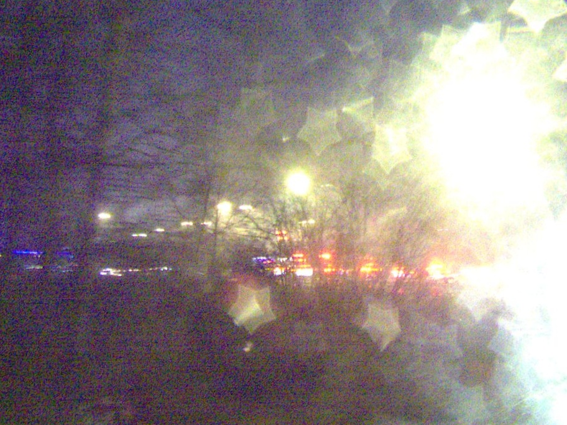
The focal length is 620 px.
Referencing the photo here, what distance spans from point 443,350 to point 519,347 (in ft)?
4.07

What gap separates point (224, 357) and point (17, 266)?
340 centimetres

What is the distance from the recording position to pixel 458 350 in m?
6.57

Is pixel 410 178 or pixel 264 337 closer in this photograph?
pixel 264 337

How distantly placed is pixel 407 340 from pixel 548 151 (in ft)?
11.0

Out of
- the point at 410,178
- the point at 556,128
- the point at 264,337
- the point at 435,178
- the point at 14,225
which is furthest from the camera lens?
the point at 410,178

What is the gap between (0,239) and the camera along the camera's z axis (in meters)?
5.01

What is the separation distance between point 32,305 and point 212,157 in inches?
133

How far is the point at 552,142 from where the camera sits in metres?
7.63

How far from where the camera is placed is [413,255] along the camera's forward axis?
1180 cm

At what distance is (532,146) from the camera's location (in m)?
7.76

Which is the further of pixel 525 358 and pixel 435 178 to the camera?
pixel 435 178

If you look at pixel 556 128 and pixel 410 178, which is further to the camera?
pixel 410 178

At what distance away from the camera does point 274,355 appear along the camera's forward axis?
773 centimetres

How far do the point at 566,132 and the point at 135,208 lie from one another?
5.35 metres

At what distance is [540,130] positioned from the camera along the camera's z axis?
769 cm

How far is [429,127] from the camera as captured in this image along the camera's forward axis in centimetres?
1199

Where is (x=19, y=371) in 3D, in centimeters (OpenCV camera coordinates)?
(-356, 208, 839)

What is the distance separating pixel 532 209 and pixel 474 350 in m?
69.1

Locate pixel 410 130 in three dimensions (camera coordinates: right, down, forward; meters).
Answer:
(2.56, -1.59, 12.47)

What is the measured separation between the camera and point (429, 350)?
6.41m

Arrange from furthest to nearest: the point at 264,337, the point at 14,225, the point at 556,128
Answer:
the point at 556,128 > the point at 264,337 > the point at 14,225

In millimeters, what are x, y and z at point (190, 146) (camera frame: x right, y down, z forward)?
(-1107, -760, 7582)
